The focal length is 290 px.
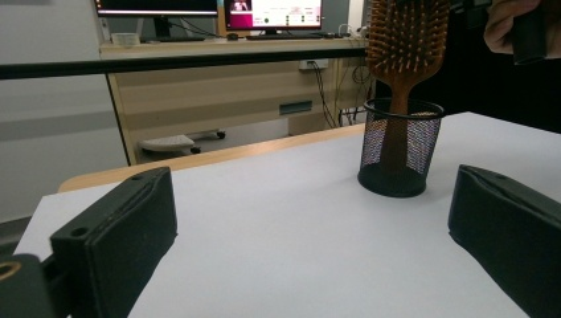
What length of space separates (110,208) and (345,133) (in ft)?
1.835

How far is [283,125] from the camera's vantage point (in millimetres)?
2560

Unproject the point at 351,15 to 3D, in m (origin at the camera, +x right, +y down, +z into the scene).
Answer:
(0.665, -1.361, 2.706)

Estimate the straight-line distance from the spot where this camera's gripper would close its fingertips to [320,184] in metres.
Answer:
0.253

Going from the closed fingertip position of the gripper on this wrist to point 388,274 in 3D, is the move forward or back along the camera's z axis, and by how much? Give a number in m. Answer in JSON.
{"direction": "forward", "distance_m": 0.114}

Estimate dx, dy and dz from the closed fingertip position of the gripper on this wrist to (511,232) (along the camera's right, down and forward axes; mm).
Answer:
(47, 11, -44)

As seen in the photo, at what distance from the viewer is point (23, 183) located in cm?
114.9

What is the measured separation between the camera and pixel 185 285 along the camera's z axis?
0.221 metres

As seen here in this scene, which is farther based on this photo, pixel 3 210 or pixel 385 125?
pixel 3 210

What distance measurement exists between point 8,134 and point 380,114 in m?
1.372

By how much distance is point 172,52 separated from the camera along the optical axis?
4.002 feet

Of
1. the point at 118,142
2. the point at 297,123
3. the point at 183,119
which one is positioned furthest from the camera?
the point at 297,123

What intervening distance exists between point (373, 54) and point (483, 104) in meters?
1.024

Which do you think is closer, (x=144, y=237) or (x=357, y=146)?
(x=144, y=237)

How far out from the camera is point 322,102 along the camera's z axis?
1730 mm

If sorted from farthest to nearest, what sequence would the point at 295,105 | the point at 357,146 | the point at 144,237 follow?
the point at 295,105, the point at 357,146, the point at 144,237

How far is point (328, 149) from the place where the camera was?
47.2 cm

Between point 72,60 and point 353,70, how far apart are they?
1.399 metres

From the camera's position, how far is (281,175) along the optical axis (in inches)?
15.18

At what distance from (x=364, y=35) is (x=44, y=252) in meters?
1.871

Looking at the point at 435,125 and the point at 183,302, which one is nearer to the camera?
the point at 183,302

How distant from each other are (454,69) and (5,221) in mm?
1959

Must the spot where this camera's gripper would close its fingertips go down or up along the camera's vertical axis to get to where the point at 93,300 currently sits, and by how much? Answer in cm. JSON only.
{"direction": "down", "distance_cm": 2.0}

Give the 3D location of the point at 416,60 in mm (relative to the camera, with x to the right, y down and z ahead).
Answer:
(144, -106, 305)

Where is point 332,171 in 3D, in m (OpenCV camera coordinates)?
(0.071, 0.017, 0.395)

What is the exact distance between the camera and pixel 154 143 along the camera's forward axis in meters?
1.851

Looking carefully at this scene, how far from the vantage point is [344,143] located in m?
0.492
